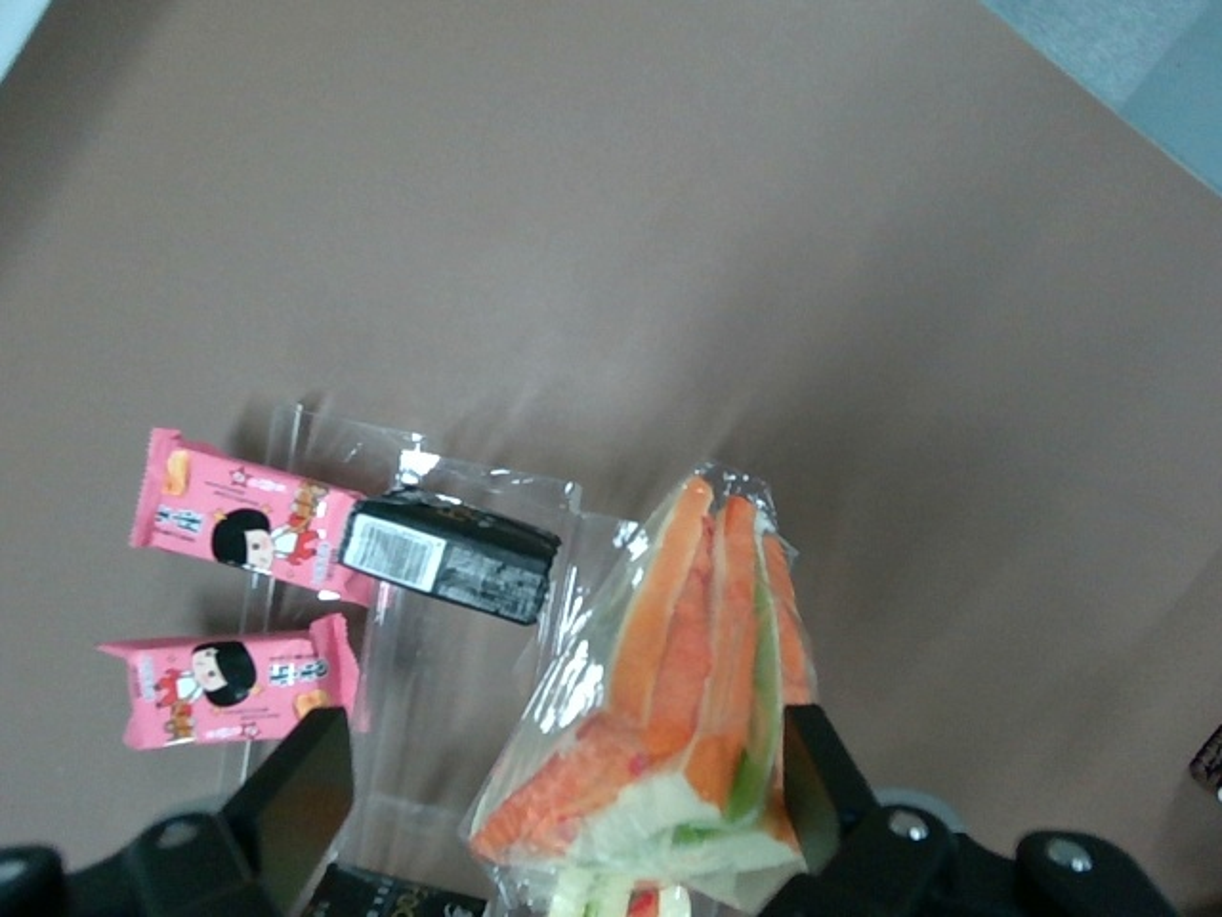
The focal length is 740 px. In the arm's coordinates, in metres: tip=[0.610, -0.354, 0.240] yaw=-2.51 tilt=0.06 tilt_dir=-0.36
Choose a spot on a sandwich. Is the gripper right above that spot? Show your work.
Sandwich: pixel (667, 709)
Going straight down, the gripper lands at: (584, 665)
Gap right in the image ≈ 0.019 m
Gap up in the image ≈ -0.001 m
Image right, in the arm's axes = (cos(yaw), sin(yaw)) = (cos(-2.51), sin(-2.51)) = (-0.807, -0.590)
Image up, in the arm's axes = (-sin(yaw), cos(yaw)) = (0.590, -0.807)
Move = gap right * image right + gap up * image up = 0.019 * (-0.807, -0.590) + (-0.001) * (0.590, -0.807) = (-0.016, -0.010) m
New position = tip + move = (0.610, -0.354) + (-0.016, -0.010) = (0.594, -0.364) m
Length of the move = sqrt((-0.016)^2 + (-0.010)^2) = 0.019 m
Lined up (within 0.02 m)? 0.019 < 0.02, so yes
